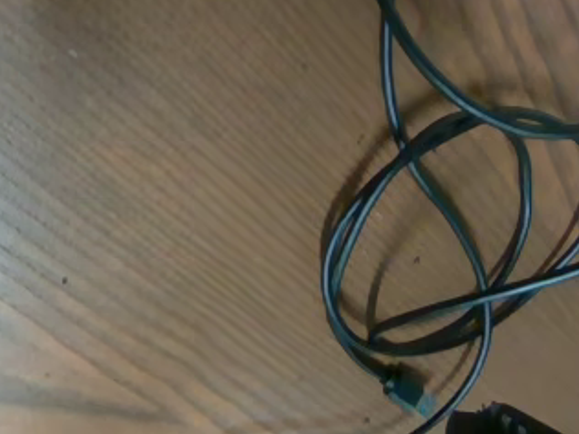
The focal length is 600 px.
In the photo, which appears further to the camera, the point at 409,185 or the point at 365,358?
the point at 365,358

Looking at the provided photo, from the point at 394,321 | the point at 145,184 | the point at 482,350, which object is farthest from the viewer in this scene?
the point at 482,350

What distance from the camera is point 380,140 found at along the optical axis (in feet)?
0.819

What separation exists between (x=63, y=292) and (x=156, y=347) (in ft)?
0.159

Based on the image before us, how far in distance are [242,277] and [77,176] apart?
0.268 feet

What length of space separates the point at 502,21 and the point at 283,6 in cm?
9.7

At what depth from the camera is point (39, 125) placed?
185 mm

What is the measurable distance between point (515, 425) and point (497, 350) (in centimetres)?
26.9

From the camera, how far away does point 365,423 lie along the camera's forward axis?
0.319 metres

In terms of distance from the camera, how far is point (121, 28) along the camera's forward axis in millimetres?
186

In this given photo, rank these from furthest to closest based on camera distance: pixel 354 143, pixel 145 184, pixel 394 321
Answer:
pixel 394 321, pixel 354 143, pixel 145 184

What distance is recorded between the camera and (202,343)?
0.250 meters

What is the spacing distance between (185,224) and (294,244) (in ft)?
0.162

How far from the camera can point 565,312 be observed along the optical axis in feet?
1.161

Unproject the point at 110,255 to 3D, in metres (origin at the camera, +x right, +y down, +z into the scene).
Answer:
(-0.067, 0.014, 0.215)

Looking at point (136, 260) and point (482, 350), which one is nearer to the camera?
point (136, 260)

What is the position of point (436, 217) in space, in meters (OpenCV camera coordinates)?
(0.065, 0.000, 0.281)

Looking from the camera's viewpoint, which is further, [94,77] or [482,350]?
[482,350]

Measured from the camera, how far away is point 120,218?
0.211 metres

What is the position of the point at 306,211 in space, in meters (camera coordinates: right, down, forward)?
(0.006, -0.002, 0.247)

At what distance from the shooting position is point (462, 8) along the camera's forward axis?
241 millimetres

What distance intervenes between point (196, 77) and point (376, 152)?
0.084 meters

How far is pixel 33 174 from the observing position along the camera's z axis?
19.1cm
